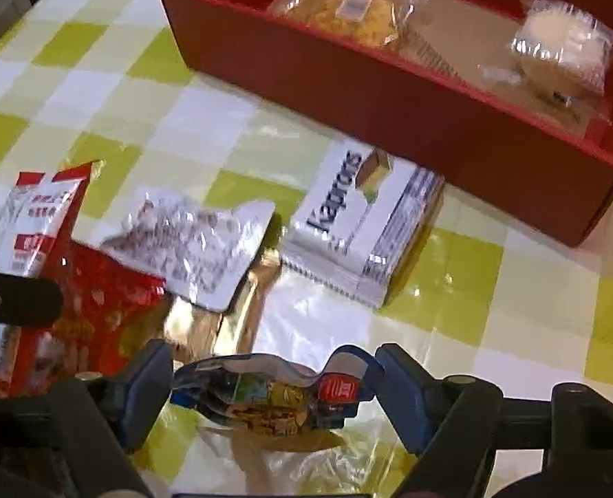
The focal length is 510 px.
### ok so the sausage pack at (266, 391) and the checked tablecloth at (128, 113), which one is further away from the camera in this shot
the checked tablecloth

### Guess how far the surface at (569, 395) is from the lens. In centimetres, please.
8.4 cm

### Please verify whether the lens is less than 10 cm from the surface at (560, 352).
nope

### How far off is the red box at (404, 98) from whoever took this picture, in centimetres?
24.1 cm

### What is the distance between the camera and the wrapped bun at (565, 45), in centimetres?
26.1 cm

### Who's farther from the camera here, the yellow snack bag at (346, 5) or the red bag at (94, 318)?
the yellow snack bag

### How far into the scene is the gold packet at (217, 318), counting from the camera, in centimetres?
24.1 cm

